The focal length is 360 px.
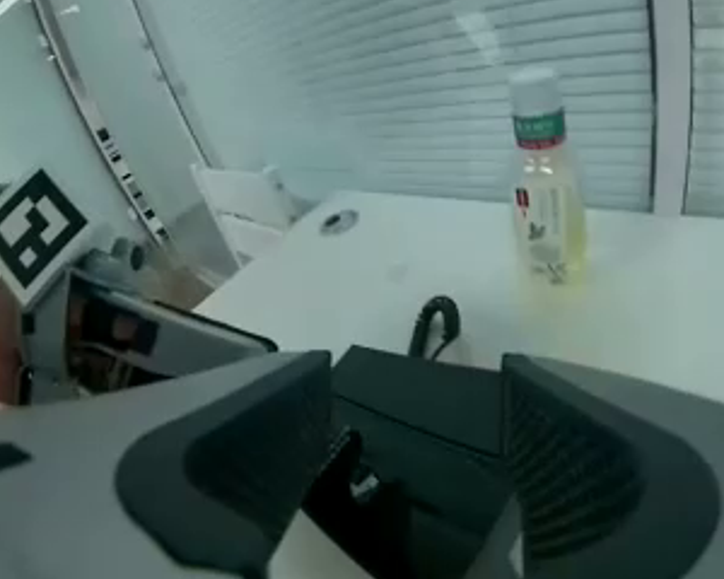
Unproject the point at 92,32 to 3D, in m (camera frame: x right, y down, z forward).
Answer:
(-1.090, -0.890, 1.034)

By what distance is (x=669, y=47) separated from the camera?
7.81 inches

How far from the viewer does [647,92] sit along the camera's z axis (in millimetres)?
268

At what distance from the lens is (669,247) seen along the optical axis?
29.1cm

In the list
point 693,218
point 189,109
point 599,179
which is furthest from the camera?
point 189,109

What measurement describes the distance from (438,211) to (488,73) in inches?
7.90

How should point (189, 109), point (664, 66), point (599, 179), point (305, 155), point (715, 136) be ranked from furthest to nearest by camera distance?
1. point (189, 109)
2. point (305, 155)
3. point (599, 179)
4. point (715, 136)
5. point (664, 66)

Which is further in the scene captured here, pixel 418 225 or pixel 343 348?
pixel 418 225

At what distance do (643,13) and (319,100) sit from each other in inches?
19.65

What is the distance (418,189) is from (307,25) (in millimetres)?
322

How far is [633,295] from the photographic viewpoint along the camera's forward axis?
0.282 metres

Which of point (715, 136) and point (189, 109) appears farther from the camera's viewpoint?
point (189, 109)

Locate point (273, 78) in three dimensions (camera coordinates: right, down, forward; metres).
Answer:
(-0.177, -0.381, 0.600)

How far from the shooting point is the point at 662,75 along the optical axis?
0.725 feet

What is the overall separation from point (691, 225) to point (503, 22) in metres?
0.311

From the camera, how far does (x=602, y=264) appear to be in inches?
12.61

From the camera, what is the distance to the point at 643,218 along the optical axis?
33.0cm

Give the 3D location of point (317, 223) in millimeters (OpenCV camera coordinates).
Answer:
(-74, -106, 593)

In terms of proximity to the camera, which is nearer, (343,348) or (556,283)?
(556,283)

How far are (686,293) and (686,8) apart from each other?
253 mm

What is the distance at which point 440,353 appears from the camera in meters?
0.339

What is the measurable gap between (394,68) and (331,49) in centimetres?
11.8

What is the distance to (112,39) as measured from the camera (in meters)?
0.945
